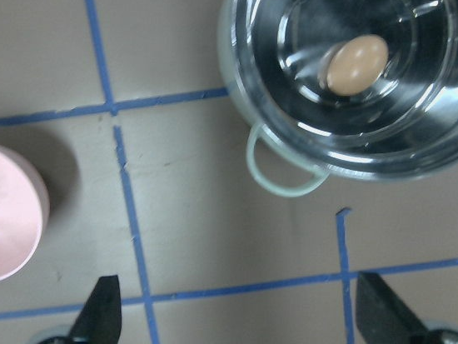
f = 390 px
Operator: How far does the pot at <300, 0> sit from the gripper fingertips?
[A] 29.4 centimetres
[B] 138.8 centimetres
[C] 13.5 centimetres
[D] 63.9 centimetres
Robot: A
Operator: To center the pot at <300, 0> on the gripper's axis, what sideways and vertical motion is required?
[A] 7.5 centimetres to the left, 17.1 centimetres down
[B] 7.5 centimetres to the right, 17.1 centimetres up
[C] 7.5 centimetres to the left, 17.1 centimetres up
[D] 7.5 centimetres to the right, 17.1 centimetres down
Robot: B
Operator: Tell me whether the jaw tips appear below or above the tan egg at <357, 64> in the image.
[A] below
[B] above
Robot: A
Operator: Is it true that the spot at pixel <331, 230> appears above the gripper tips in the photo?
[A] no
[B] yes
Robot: B
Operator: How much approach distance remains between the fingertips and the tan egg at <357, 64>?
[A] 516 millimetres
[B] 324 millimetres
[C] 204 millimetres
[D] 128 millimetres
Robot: C
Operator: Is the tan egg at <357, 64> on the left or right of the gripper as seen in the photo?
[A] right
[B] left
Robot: A
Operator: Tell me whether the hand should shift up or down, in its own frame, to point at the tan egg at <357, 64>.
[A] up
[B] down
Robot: A
